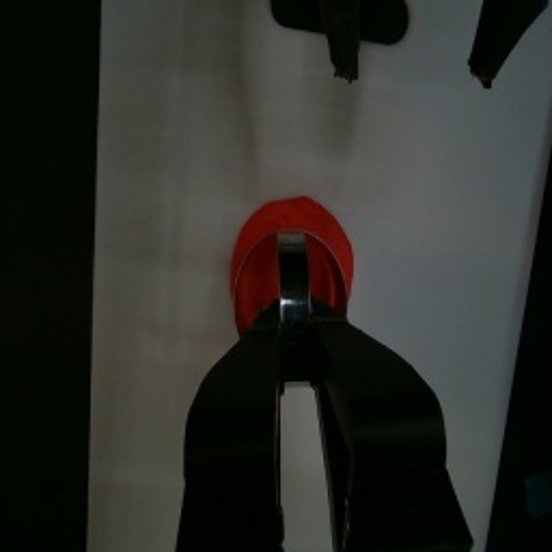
what depth is the surface at (292, 143) at
Report lengths in inches. Format: JSON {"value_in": 8.3}
Camera-to-surface at (440, 188) range in inches? Format: JSON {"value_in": 8.5}
From this vantage point, how far off is the surface at (236, 145) in inches? Format: JSON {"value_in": 8.3}
depth from camera for the surface at (447, 167)
Report lengths in inches. Format: JSON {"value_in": 8.4}
